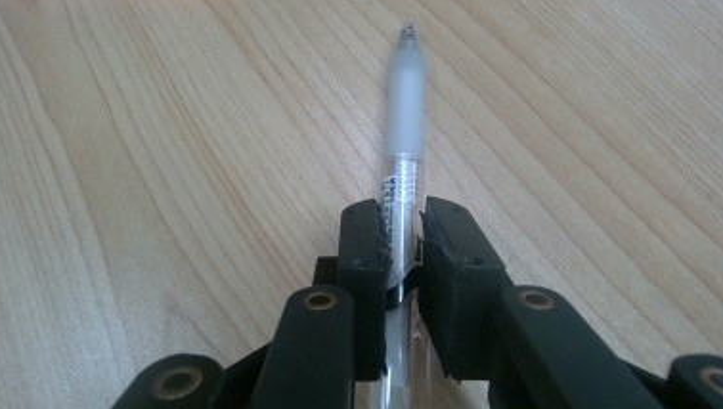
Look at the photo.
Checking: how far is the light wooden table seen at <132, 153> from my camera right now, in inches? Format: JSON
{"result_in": 5.2}
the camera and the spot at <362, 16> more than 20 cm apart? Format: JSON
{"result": false}
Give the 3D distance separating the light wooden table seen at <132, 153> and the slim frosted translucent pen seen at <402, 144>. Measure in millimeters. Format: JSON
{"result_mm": 86}
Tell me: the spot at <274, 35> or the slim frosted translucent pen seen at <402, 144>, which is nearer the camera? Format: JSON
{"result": "slim frosted translucent pen seen at <402, 144>"}
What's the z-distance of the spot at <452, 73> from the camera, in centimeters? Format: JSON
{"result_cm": 13.8}
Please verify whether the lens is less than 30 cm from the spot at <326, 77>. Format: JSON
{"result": true}
